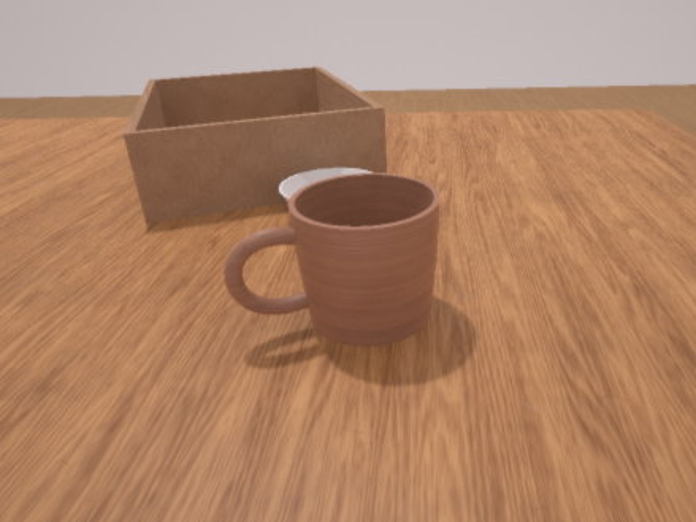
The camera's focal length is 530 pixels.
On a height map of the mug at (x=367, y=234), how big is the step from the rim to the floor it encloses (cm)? 7.1cm
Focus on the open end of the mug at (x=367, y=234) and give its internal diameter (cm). 8.0cm
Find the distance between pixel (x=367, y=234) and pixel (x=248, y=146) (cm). 25.2cm
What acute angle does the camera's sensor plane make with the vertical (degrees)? 28 degrees
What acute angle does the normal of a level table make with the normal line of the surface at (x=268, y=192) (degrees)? 90 degrees
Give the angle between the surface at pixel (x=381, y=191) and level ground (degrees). 88 degrees
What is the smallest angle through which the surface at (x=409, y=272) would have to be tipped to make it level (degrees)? 86 degrees
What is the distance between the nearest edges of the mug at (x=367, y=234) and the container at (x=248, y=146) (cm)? 16.3cm
